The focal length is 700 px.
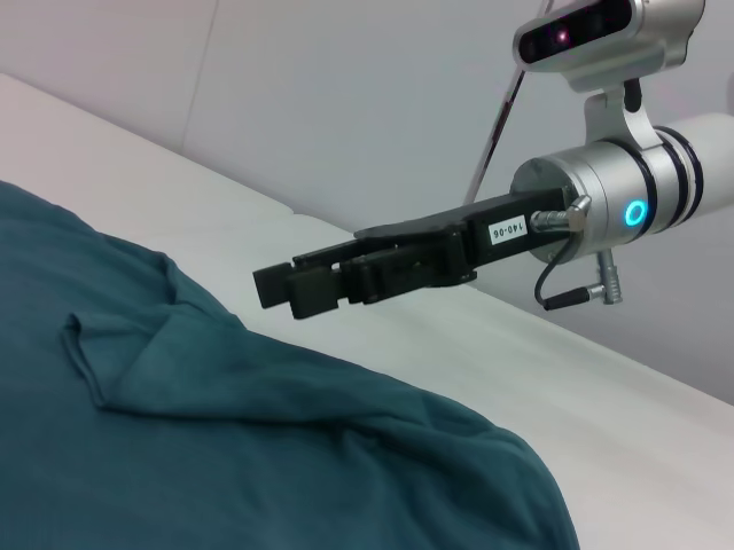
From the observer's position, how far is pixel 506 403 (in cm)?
51.1

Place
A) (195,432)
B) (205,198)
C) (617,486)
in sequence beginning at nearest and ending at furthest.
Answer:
(195,432), (617,486), (205,198)

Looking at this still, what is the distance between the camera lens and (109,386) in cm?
36.0

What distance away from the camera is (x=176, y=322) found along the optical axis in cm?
42.7

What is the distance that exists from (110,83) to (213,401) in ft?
2.287

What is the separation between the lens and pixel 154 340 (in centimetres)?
40.7

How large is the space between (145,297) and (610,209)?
298 millimetres

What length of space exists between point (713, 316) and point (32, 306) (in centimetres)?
61.0

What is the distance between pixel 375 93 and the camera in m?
0.787

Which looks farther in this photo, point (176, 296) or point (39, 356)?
point (176, 296)

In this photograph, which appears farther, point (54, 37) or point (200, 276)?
point (54, 37)

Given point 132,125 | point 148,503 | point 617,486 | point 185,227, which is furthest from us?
point 132,125

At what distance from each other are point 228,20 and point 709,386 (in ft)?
2.215

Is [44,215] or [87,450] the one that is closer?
[87,450]

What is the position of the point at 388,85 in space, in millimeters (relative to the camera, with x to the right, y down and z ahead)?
(32, -217, 780)

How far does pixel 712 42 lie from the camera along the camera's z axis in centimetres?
64.1

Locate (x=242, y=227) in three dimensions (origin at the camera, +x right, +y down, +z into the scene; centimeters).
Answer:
(-11.9, -5.4, 70.8)

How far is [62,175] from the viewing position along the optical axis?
26.20 inches

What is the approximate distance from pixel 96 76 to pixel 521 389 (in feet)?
2.346

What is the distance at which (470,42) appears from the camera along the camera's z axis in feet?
2.404

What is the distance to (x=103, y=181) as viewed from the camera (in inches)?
27.28

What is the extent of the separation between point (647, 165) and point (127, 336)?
29.9cm

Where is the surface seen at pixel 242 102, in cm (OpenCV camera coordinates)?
(-14.4, -21.9, 86.2)
